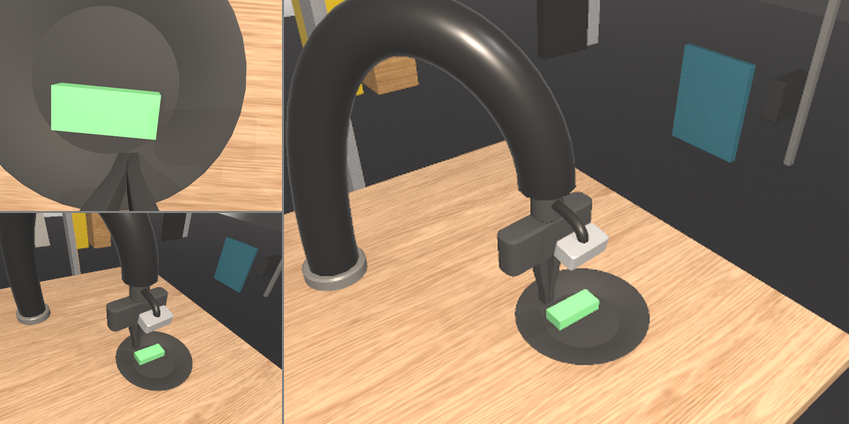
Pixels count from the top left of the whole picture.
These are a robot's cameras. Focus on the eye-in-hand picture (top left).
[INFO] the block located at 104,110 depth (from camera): 13 centimeters
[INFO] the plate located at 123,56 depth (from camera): 13 centimeters
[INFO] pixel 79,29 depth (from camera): 13 centimeters
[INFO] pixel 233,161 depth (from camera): 15 centimeters
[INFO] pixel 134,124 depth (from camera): 13 centimeters
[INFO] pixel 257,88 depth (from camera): 14 centimeters
